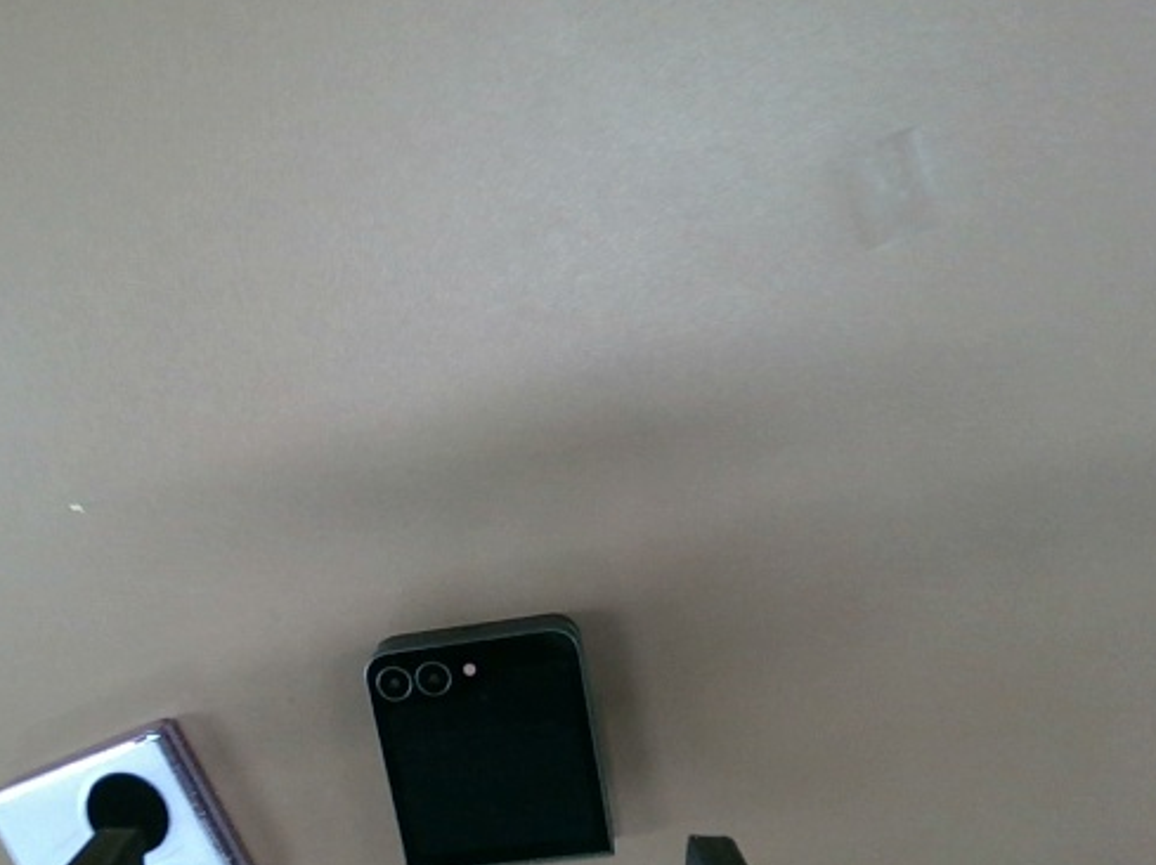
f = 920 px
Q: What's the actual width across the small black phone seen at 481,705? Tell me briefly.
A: About 7.1 centimeters.
